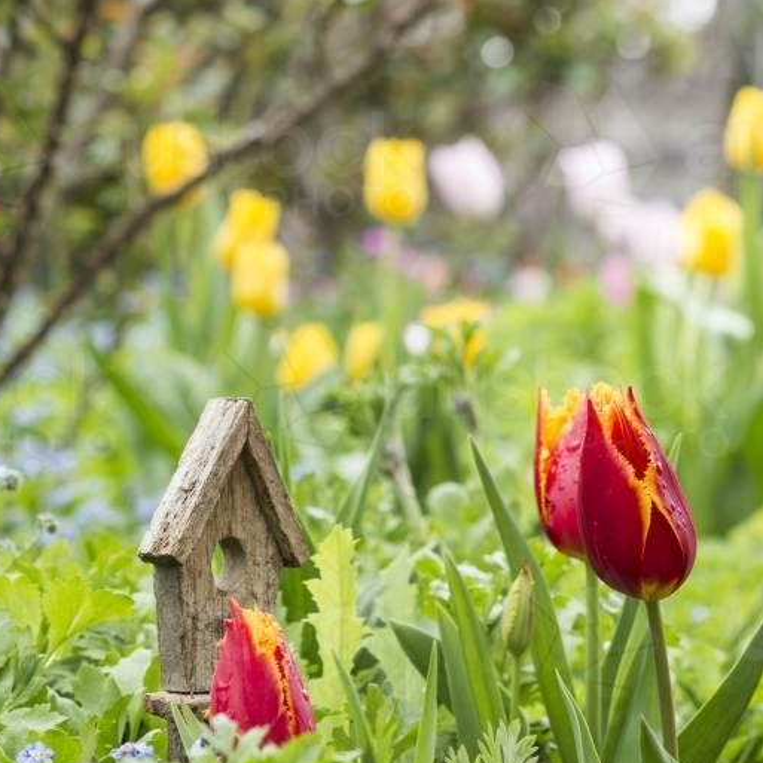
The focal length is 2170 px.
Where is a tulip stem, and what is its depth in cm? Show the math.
Position in the image: (594, 656)
Endpoints: (589, 565), (598, 753)
Size in pixels = sqrt((598 - 589)^2 + (753 - 565)^2) = 188 px
Actual size ≈ 6.5 cm
Distance = focal length * actual size / size in pixels = 2170 * 6.5 / 188 = 75.0 cm
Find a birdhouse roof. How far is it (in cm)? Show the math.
Position in the image: (208, 482)
Endpoints: (161, 562), (261, 427)
Size in pixels = sqrt((261 - 161)^2 + (562 - 427)^2) = 168 px
Actual size ≈ 5.3 cm
Distance = focal length * actual size / size in pixels = 2170 * 5.3 / 168 = 68.5 cm
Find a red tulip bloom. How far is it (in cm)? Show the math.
Position in the image: (631, 501)
Endpoints: (601, 384), (656, 600)
Size in pixels = sqrt((656 - 601)^2 + (600 - 384)^2) = 223 px
Actual size ≈ 6.9 cm
Distance = focal length * actual size / size in pixels = 2170 * 6.9 / 223 = 67.1 cm
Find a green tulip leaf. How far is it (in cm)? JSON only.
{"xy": [542, 637], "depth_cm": 73.5}
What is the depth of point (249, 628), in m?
0.646
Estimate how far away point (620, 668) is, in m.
0.773
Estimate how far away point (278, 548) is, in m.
0.726
